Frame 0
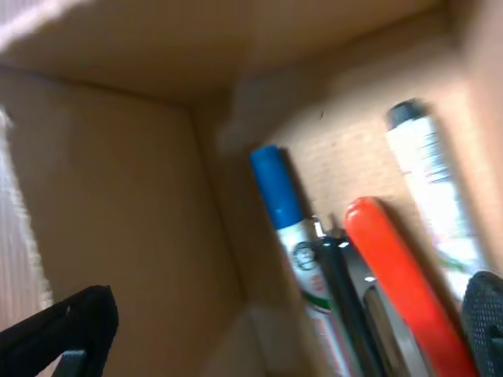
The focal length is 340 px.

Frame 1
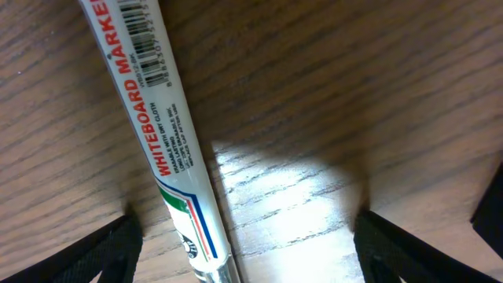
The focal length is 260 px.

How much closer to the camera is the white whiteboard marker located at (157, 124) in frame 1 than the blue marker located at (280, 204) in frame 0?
9.6 centimeters
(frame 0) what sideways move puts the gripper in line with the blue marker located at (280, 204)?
right: 0.1 centimeters
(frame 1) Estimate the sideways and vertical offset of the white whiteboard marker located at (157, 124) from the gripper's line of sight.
left: 2.2 centimeters / up: 4.8 centimeters
